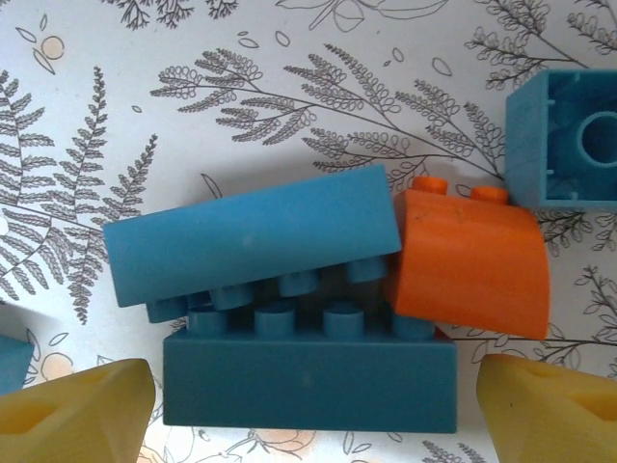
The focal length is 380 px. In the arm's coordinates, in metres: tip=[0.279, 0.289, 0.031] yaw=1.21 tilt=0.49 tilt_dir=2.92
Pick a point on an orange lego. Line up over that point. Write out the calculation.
Orange lego: at (469, 267)
Where the gripper would land: (316, 374)
Gap right in the picture ≈ 0.034 m
Gap up in the picture ≈ 0.027 m
Picture right, in the arm's axes = (cos(yaw), sin(yaw)) = (cos(1.21), sin(1.21)) = (0.353, 0.936)
Picture up, in the arm's axes = (-sin(yaw), cos(yaw)) = (-0.936, 0.353)
Move = gap right · picture right + gap up · picture up = 0.034 · (0.353, 0.936) + 0.027 · (-0.936, 0.353) = (-0.013, 0.041) m
Goal = tip + move = (0.279, 0.289) + (-0.013, 0.041) = (0.266, 0.330) m
Distance to move = √((-0.013)² + 0.041²) = 0.043 m
Lined up before moving (within 0.02 m)? 0.043 ≥ 0.02, so no
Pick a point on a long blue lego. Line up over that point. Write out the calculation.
Long blue lego: at (285, 231)
Where the gripper would land: (316, 374)
Gap right in the picture ≈ -0.005 m
Gap up in the picture ≈ 0.036 m
Picture right, in the arm's axes = (cos(yaw), sin(yaw)) = (cos(1.21), sin(1.21)) = (0.353, 0.936)
Picture up, in the arm's axes = (-sin(yaw), cos(yaw)) = (-0.936, 0.353)
Move = gap right · picture right + gap up · picture up = -0.005 · (0.353, 0.936) + 0.036 · (-0.936, 0.353) = (-0.035, 0.008) m
Goal = tip + move = (0.279, 0.289) + (-0.035, 0.008) = (0.244, 0.297) m
Distance to move = √((-0.035)² + 0.008²) = 0.036 m
Lined up before moving (within 0.02 m)? 0.036 ≥ 0.02, so no
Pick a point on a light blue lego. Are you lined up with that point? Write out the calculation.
Light blue lego: at (562, 115)
Where the gripper would land: (316, 374)
Gap right in the picture ≈ 0.063 m
Gap up in the picture ≈ 0.063 m
Picture right, in the arm's axes = (cos(yaw), sin(yaw)) = (cos(1.21), sin(1.21)) = (0.353, 0.936)
Picture up, in the arm's axes = (-sin(yaw), cos(yaw)) = (-0.936, 0.353)
Move = gap right · picture right + gap up · picture up = 0.063 · (0.353, 0.936) + 0.063 · (-0.936, 0.353) = (-0.037, 0.081) m
Goal = tip + move = (0.279, 0.289) + (-0.037, 0.081) = (0.242, 0.370) m
Distance to move = √((-0.037)² + 0.081²) = 0.089 m
Lined up (within 0.02 m)? 0.089 ≥ 0.02, so no
